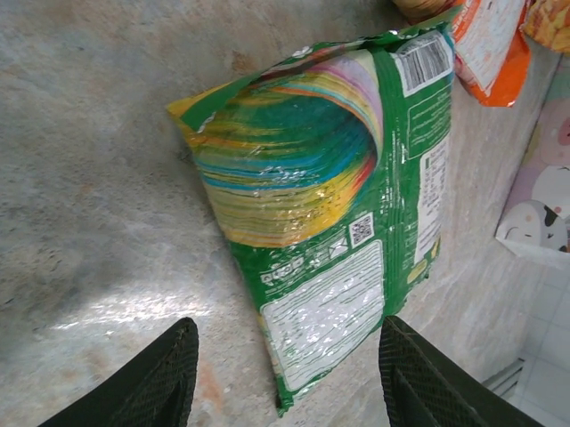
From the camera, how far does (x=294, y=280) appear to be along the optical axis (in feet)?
0.42

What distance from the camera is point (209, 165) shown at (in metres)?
0.10

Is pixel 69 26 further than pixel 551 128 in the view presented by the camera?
No

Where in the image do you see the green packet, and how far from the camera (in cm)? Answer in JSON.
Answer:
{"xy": [329, 197], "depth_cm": 11.8}

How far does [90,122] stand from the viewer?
0.09 metres

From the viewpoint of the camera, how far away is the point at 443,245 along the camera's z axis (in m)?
0.26

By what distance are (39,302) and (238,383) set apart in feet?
0.29

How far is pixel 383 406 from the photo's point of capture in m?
0.26

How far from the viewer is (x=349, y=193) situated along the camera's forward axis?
123mm

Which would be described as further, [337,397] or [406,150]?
[337,397]

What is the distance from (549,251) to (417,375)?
31.9 centimetres

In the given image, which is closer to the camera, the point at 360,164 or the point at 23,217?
the point at 23,217

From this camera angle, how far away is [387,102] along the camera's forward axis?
0.391 feet

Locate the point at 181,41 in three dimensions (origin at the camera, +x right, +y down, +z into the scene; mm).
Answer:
(-30, -50, 100)

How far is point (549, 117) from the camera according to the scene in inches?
12.87

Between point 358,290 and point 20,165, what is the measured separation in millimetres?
127

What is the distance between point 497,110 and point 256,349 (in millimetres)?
251

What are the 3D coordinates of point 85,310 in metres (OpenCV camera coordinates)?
(-0.058, 0.028, 0.101)
